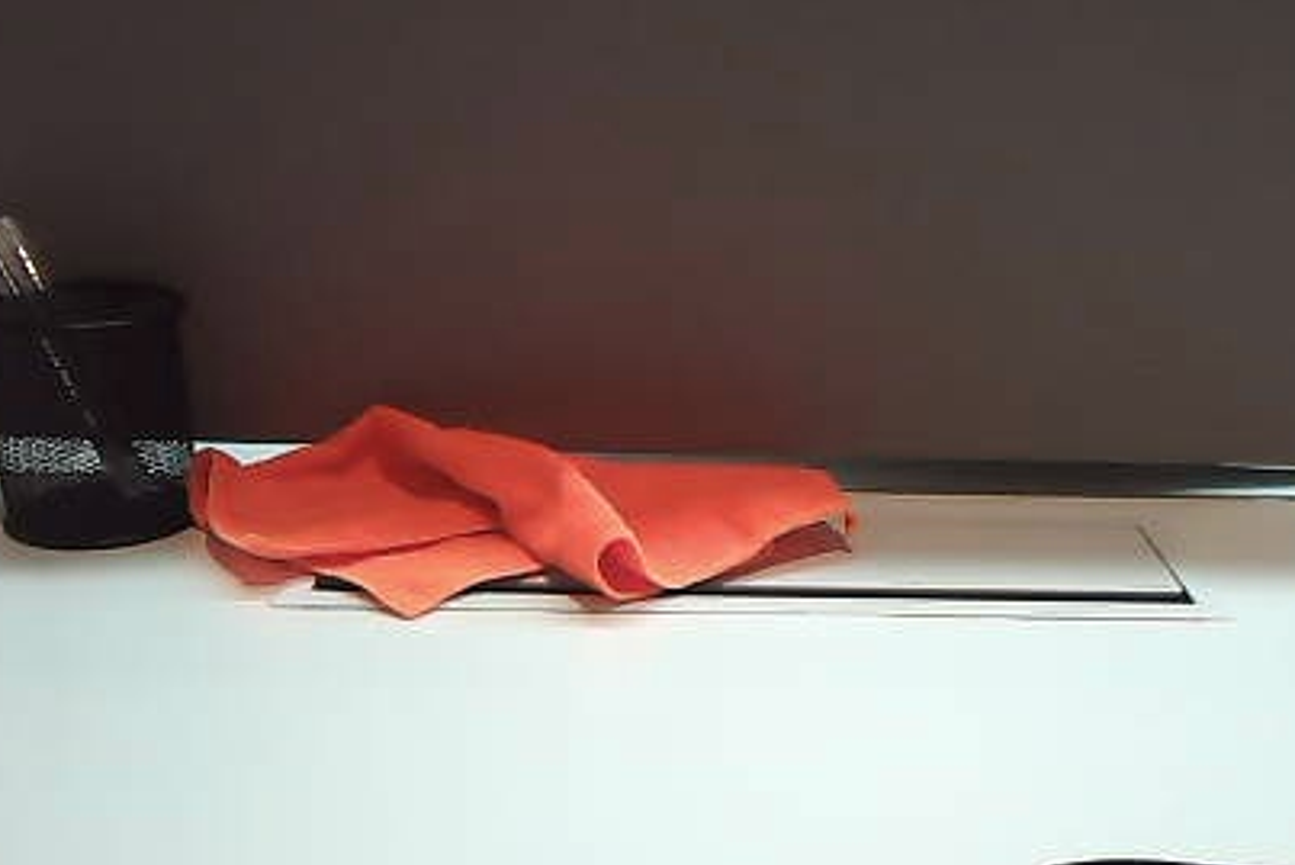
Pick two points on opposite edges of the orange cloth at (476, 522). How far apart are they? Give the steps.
Physical span ≈ 25.5 cm
Edges: (190, 481), (746, 562)
Apparent span = √((746 − 190)² + (562 − 481)²) = 562 px
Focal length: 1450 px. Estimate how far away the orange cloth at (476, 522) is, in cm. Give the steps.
Depth = focal length × physical span ÷ apparent span = 1450 × 25.5 ÷ 562 = 65.8 cm
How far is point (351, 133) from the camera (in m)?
0.645
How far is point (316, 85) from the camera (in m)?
0.635
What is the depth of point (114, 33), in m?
0.623
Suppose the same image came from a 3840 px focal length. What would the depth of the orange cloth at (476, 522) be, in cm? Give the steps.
Depth = focal length × physical span ÷ apparent span = 3840 × 25.5 ÷ 562 = 174.2 cm
